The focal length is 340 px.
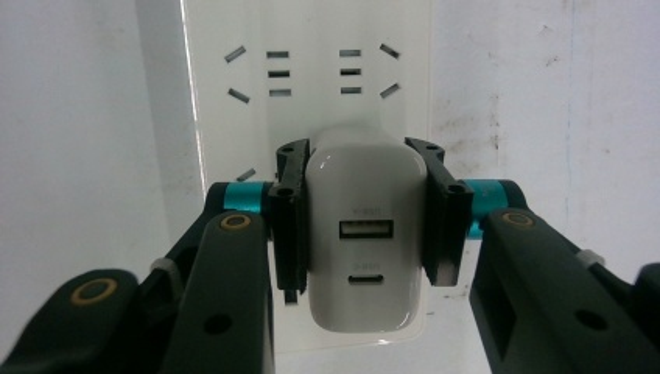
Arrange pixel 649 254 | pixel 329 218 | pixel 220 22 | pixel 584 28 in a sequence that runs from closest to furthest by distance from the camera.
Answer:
pixel 329 218 < pixel 220 22 < pixel 584 28 < pixel 649 254

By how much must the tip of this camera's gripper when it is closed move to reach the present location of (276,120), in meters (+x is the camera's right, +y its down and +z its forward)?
(-0.028, -0.030, 0.007)

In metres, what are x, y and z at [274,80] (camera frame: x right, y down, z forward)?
(-0.019, -0.037, 0.116)

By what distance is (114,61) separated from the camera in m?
0.136

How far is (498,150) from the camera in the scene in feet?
0.534

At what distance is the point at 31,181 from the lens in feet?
0.465

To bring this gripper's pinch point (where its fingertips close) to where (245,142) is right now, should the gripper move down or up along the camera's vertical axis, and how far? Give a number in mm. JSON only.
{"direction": "up", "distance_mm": 22}

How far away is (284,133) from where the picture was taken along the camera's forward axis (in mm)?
120

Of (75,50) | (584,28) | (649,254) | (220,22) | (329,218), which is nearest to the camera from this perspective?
(329,218)

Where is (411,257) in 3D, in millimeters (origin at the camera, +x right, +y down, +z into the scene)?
(18, 16, 75)

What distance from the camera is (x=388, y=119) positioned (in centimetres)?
12.3

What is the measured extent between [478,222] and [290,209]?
0.137 feet

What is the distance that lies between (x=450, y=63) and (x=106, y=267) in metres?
0.181

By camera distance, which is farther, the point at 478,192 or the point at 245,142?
the point at 245,142

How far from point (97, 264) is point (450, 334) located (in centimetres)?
17.8

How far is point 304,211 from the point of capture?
2.89 inches

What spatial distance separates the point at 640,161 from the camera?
17.3cm

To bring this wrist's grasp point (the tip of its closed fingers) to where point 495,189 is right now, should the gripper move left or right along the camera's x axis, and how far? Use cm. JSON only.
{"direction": "right", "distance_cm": 2.8}

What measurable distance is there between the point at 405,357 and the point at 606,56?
0.589ft

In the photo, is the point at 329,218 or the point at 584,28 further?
the point at 584,28

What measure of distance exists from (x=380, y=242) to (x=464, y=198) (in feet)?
0.065

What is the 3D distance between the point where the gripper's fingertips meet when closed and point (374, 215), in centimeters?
4.0

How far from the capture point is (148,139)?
14.4 centimetres

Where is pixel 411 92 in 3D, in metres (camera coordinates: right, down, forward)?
(0.030, -0.034, 0.122)

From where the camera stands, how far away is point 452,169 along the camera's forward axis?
16.2cm

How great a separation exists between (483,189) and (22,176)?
0.176 m

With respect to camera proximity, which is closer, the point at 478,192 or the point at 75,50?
the point at 478,192
